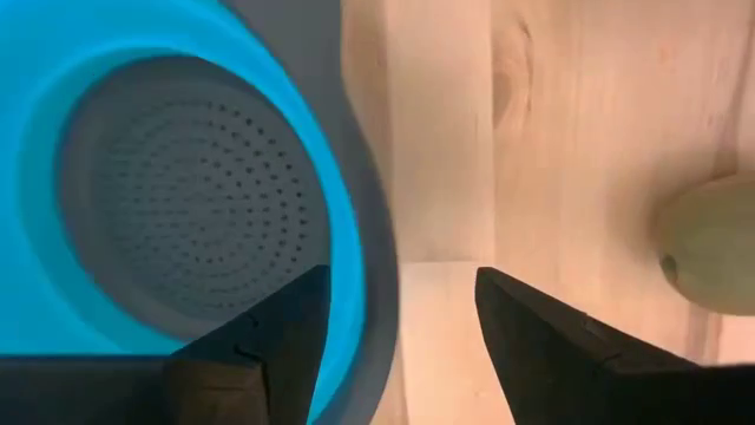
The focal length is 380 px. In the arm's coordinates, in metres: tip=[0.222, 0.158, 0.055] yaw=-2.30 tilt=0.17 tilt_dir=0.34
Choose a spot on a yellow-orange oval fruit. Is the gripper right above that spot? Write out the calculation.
Yellow-orange oval fruit: at (706, 222)
Spot straight below the gripper: (420, 218)
Error right in the image ≈ 0.104 m
Error up in the image ≈ 0.007 m
Image right, in the arm's axes = (cos(yaw), sin(yaw)) = (cos(-2.30), sin(-2.30)) = (-0.666, -0.746)
Image up, in the arm's axes = (-sin(yaw), cos(yaw)) = (0.746, -0.666)
Move = error right × image right + error up × image up = 0.104 × (-0.666, -0.746) + 0.007 × (0.746, -0.666) = (-0.064, -0.082) m
New position = tip + move = (0.222, 0.158) + (-0.064, -0.082) = (0.158, 0.076) m
Distance to move = √((-0.064)² + (-0.082)²) = 0.104 m
Lined up (within 0.02 m)? 0.104 ≥ 0.02, so no
